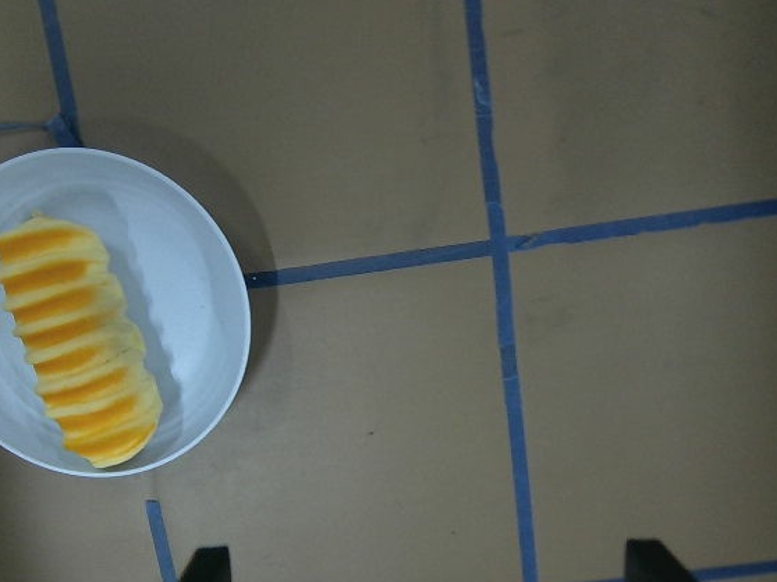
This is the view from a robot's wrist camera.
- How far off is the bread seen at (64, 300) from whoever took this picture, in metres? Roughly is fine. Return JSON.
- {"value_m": 0.37}
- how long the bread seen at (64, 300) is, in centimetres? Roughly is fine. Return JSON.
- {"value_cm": 15}
